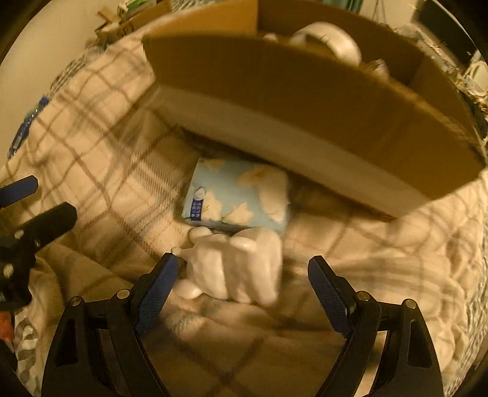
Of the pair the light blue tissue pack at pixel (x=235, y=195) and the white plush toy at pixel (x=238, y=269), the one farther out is the light blue tissue pack.
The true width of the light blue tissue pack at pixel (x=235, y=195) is 7.3cm.
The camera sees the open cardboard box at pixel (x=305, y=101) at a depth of 7.2cm.
